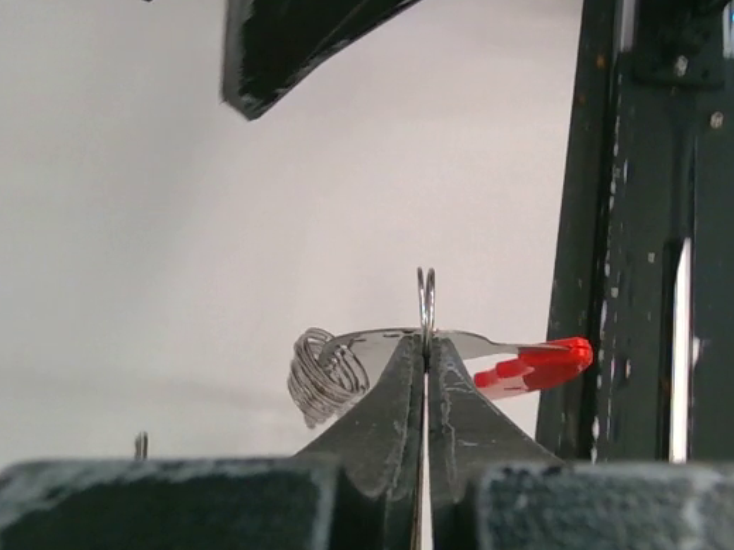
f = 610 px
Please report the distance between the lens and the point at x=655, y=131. about 44.6 centimetres
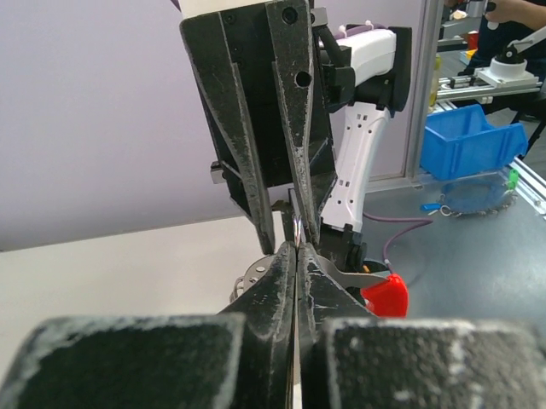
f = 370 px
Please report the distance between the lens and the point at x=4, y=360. about 62.5 centimetres
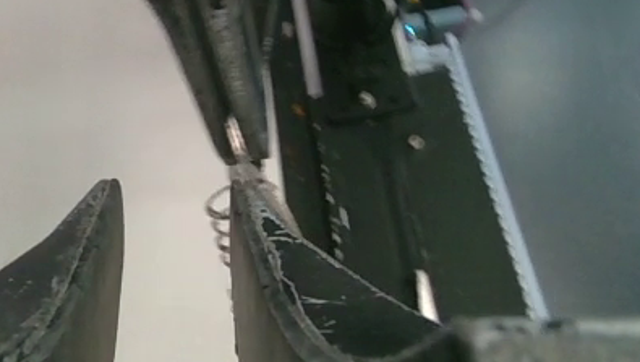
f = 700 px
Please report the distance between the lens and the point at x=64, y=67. about 64.9 centimetres
